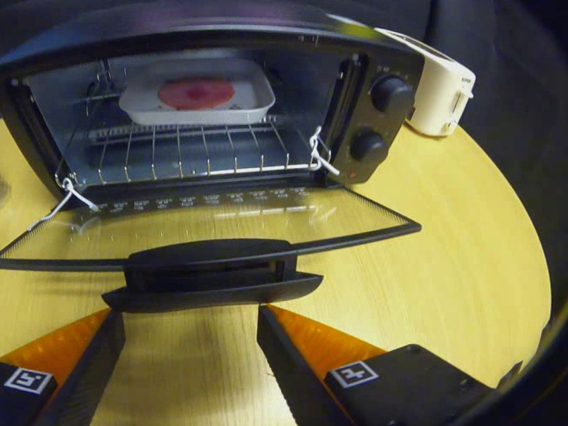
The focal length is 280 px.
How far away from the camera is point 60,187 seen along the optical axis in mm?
190

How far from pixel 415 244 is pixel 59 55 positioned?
0.370 metres

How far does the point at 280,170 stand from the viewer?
0.286 meters

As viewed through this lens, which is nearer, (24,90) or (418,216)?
(24,90)

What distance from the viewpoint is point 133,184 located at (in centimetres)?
24.9

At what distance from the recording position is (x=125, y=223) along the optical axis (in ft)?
0.795

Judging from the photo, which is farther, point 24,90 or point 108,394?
point 108,394

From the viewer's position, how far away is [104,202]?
0.784ft

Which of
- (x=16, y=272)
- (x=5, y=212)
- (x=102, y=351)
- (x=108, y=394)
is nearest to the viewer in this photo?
(x=102, y=351)

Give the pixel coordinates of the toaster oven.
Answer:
[201,110]

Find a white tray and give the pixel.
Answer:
[149, 106]

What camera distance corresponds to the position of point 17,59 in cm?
8.4

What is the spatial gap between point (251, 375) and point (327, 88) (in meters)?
0.274

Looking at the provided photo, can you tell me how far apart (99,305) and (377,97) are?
30.6cm

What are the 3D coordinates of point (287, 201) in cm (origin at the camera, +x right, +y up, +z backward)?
(0.4, 1.4, -29.7)

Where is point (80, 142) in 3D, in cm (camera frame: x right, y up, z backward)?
(-20.6, 8.6, -22.9)

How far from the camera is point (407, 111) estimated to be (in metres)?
0.222

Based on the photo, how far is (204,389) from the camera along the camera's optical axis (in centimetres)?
17.3

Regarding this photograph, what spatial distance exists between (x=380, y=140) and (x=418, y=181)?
6.29 inches
